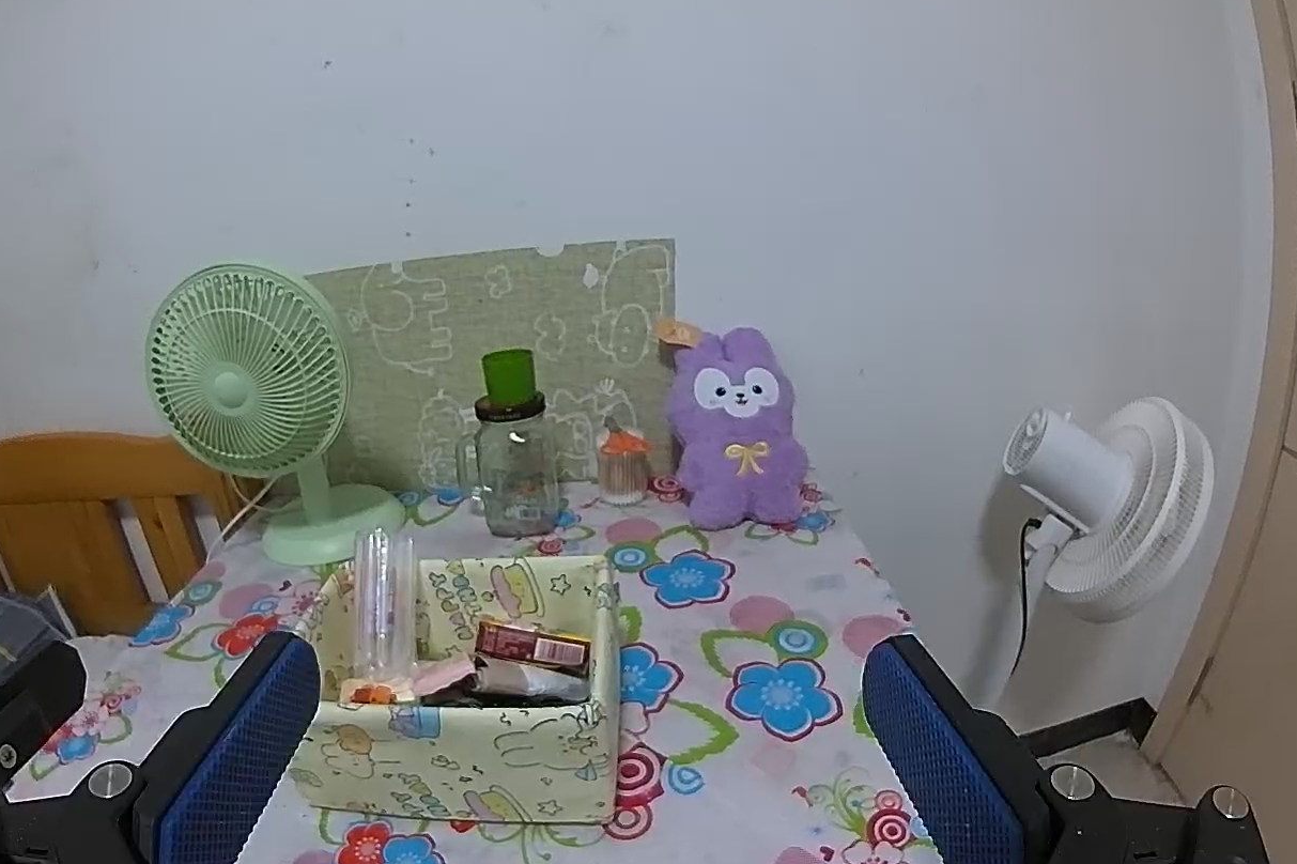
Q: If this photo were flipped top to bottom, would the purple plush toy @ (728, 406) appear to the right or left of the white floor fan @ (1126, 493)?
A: Left
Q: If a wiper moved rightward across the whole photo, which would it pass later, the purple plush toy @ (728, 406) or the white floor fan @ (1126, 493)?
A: The white floor fan
